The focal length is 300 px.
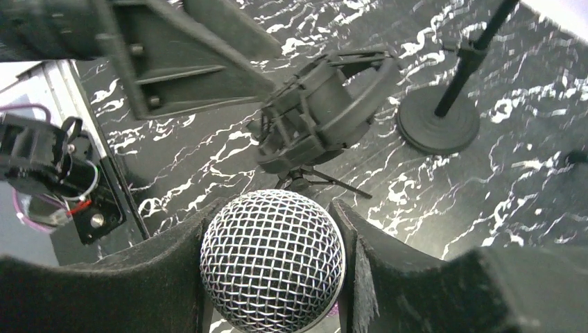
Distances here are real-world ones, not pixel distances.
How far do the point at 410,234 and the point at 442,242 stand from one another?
3.9cm

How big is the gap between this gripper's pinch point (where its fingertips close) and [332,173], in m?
0.286

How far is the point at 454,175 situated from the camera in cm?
40.3

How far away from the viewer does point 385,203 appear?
1.317 feet

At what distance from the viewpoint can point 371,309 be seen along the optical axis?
78mm

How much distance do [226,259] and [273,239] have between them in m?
0.015

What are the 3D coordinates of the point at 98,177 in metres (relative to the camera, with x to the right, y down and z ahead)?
(-0.304, 0.013, 0.462)

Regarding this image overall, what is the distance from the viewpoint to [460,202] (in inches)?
15.33

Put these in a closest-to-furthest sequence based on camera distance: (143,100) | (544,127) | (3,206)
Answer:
(143,100), (544,127), (3,206)

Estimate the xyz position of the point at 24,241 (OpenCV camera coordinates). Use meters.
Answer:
(-0.412, 0.110, 0.453)

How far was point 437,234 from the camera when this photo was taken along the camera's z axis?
0.378m

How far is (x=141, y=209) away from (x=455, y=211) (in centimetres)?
44.1

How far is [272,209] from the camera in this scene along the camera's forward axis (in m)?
0.092

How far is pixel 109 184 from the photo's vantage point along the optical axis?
0.465 m

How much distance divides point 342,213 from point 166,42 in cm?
13.1

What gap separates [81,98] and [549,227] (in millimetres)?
756

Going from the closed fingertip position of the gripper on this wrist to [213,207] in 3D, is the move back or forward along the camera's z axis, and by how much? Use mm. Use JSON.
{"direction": "back", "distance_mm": 22}

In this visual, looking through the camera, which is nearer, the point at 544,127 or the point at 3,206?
the point at 544,127

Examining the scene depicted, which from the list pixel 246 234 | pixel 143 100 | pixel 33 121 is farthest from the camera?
pixel 33 121

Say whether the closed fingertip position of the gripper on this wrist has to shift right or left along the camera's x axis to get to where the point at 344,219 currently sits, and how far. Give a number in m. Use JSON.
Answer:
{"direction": "right", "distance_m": 0.027}

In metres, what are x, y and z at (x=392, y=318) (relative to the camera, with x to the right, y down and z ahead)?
(0.021, 0.032, 0.063)

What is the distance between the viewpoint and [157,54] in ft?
0.546

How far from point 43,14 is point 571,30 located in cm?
65.6

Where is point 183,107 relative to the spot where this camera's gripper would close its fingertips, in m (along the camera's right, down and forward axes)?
(-0.060, -0.056, 0.034)

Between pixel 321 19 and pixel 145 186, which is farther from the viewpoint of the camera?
pixel 321 19

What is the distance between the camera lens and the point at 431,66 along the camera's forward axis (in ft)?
1.547
